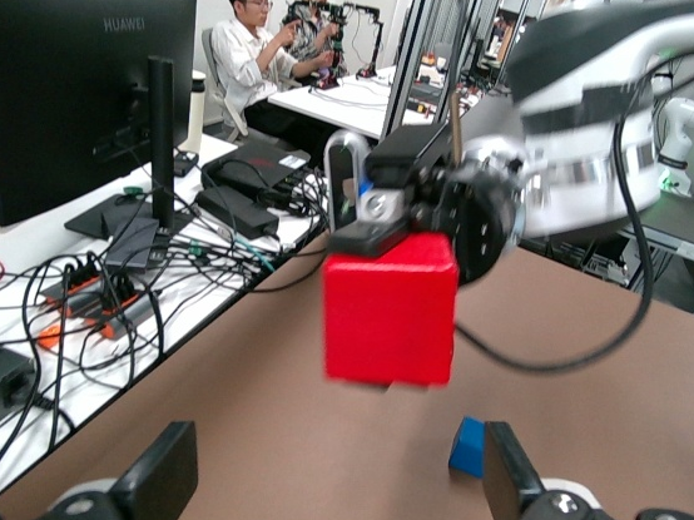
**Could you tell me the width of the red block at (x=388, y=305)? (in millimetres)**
59 millimetres

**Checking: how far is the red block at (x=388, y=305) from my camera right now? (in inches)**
8.7 inches

